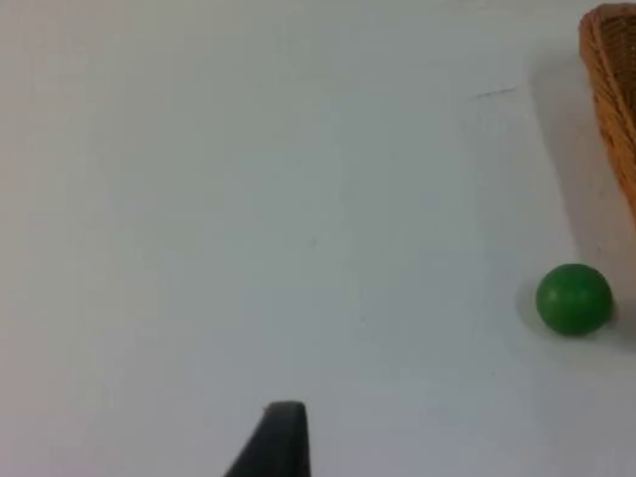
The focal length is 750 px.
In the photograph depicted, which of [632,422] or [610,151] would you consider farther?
[610,151]

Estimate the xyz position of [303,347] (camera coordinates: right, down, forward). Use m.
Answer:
(-0.009, 0.067, 0.459)

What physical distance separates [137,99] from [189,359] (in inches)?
10.20

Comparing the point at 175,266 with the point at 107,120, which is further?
the point at 107,120

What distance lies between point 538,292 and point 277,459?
364 mm

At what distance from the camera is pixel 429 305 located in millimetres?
480

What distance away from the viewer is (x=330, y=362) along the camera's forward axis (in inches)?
17.82

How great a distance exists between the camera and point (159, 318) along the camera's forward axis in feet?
1.560

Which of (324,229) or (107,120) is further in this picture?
(107,120)

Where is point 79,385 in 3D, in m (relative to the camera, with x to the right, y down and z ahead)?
(-0.140, 0.086, 0.444)

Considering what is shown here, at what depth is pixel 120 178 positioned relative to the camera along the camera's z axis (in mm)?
559

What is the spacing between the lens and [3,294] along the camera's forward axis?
0.489 metres

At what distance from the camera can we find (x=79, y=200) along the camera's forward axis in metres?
0.544

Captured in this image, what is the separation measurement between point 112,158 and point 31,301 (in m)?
0.136

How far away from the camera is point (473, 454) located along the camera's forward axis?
0.413 m

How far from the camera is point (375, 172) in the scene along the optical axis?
56.2 centimetres

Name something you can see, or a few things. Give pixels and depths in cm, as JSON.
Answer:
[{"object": "green ball", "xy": [574, 301], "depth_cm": 44.1}]

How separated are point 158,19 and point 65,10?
8.9 centimetres
